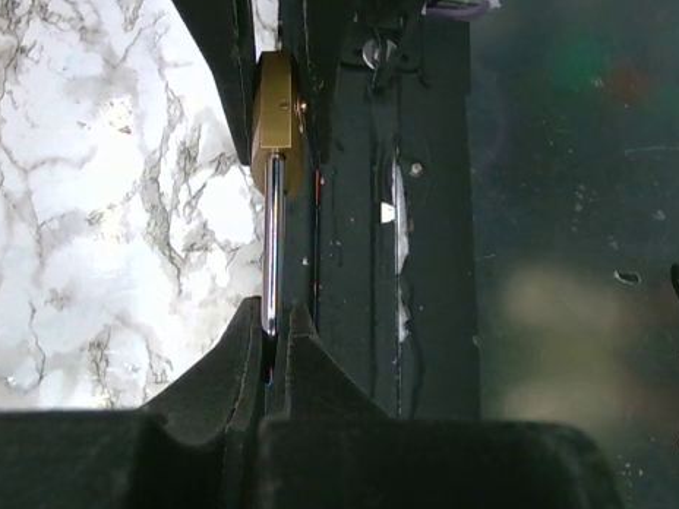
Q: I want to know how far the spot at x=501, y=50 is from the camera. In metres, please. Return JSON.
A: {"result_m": 0.494}
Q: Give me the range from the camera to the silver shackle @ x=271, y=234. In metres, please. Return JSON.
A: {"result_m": 0.136}
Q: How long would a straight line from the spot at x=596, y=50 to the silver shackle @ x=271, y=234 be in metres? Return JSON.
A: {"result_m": 0.486}
